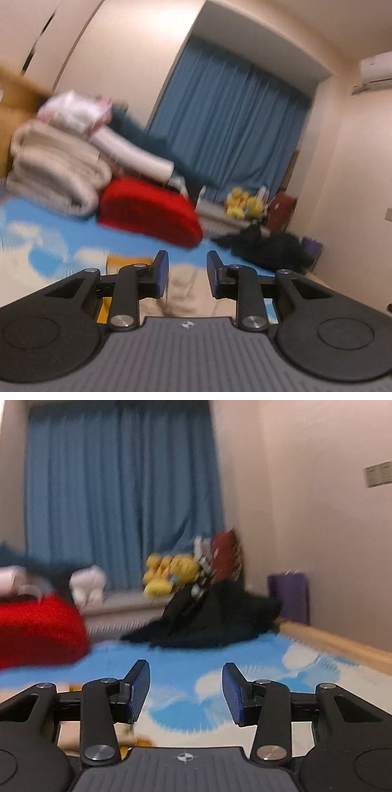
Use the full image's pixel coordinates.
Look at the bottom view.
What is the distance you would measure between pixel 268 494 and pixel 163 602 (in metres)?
0.951

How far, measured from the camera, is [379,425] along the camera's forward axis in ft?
2.862

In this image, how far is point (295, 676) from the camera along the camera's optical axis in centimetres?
78.4

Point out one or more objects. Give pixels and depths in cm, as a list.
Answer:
- bed [383,661]: 67.6 cm
- blue-and-white patterned sheet [181,661]: 100.1 cm

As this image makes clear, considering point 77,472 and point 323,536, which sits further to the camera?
point 77,472

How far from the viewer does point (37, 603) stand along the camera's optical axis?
3.454 ft

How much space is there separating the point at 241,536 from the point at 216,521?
0.711 m

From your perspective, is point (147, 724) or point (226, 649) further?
point (226, 649)

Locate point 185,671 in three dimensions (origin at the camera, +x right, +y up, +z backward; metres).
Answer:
(-0.031, -0.242, -0.912)

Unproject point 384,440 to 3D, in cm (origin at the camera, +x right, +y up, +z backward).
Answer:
(77.6, 63.8, -87.4)

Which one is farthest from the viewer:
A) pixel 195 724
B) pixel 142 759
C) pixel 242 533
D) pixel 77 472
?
pixel 77 472

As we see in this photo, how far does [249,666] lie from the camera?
0.912 metres

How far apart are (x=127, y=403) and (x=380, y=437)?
2.044 metres

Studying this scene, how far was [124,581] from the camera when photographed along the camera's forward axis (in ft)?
7.244

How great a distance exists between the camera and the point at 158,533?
7.500 ft

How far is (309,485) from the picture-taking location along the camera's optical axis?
1382mm

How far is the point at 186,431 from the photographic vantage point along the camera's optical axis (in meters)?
2.236

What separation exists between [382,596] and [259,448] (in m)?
1.223
